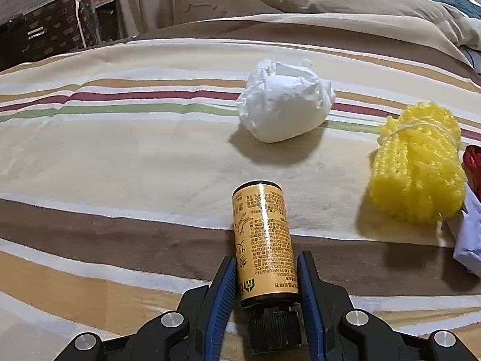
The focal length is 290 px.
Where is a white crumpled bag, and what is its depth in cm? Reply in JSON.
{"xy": [284, 102], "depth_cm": 15.7}
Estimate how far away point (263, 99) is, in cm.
15.9
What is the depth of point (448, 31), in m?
0.38
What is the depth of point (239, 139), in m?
0.18
